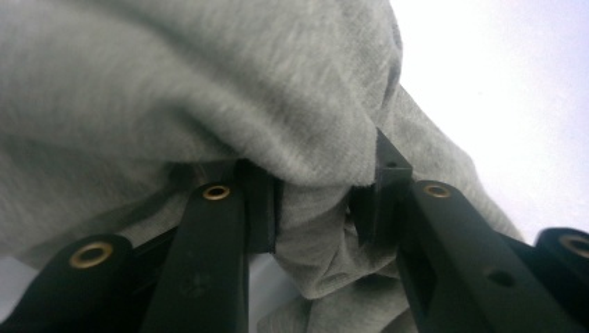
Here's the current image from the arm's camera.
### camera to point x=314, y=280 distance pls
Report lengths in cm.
~10.1 cm

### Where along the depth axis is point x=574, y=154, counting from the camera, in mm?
~199 mm

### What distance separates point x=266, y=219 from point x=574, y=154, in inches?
~9.0 in

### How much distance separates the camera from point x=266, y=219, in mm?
~82 mm

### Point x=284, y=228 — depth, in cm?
~8.9 cm

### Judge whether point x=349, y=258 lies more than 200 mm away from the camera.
no

